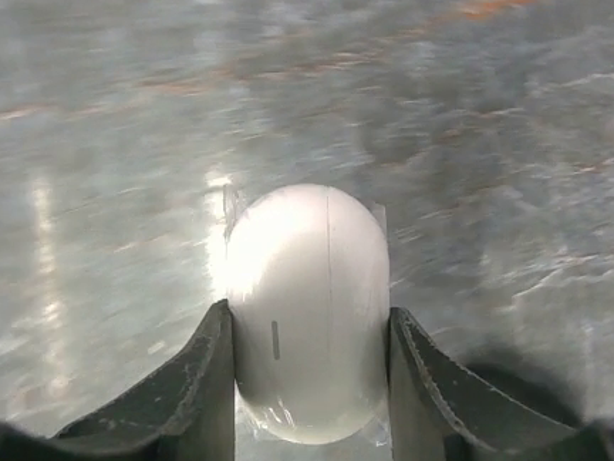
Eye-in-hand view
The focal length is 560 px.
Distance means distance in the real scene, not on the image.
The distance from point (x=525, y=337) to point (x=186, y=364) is 12.9cm.
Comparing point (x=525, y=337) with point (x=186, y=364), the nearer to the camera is point (x=186, y=364).
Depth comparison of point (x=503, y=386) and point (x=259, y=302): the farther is point (x=503, y=386).
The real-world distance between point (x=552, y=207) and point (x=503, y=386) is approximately 6.5cm.
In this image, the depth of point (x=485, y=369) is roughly 19.2cm.
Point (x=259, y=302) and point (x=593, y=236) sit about 11.6cm from each other.
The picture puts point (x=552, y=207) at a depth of 17.7cm.
